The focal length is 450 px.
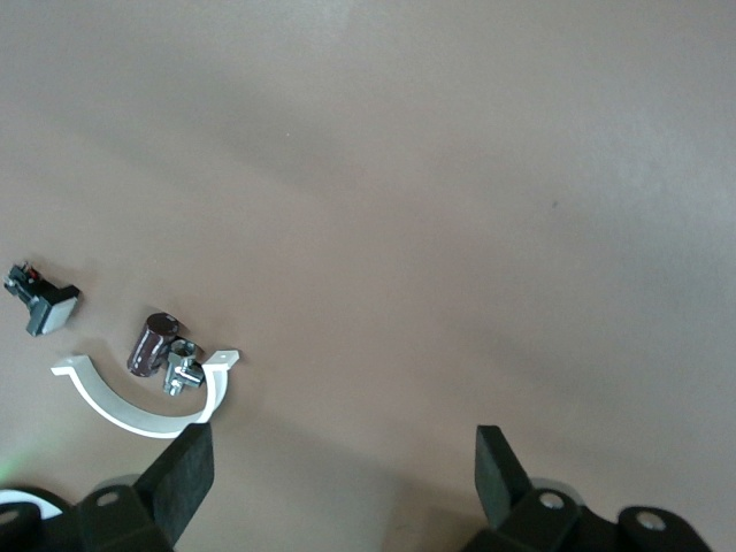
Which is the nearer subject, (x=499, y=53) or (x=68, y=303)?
(x=499, y=53)

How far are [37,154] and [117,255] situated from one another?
10.3cm

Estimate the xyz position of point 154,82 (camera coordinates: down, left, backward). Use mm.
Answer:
(-151, 164, -335)

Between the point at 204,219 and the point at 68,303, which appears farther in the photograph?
the point at 68,303

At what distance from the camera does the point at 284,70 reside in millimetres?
317

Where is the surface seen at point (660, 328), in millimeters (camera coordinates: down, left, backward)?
(38, -231, -354)

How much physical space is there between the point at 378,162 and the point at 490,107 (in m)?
0.087

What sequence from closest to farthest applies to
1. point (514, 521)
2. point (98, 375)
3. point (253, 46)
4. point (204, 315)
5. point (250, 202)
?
point (514, 521), point (253, 46), point (250, 202), point (204, 315), point (98, 375)

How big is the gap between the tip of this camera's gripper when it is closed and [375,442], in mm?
300

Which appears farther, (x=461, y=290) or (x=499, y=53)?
(x=461, y=290)

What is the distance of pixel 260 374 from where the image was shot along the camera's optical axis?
434 mm

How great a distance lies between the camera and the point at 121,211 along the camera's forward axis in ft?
1.260

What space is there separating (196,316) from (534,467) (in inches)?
14.00

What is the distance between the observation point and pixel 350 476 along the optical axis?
472mm

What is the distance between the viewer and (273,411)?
45.1cm

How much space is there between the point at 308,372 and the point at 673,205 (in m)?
0.327

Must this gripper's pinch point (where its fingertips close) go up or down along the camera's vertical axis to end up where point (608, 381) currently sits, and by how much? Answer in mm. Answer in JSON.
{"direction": "down", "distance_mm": 24}

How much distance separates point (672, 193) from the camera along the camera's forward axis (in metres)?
0.312

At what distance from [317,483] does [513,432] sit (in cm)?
21.8

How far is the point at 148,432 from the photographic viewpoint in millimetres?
464

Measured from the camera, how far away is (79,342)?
45.4 centimetres

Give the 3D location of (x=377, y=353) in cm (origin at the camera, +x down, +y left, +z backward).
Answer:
(6.6, -0.6, -40.4)

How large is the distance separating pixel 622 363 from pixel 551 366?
0.188 feet

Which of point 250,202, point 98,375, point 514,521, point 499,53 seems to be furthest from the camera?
point 98,375

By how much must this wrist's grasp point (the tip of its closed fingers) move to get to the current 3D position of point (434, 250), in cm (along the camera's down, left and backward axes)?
(-8.7, -6.0, -19.1)

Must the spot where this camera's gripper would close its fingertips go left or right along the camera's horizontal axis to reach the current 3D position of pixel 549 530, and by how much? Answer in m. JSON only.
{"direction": "right", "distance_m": 0.048}

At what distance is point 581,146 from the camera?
30.9 centimetres
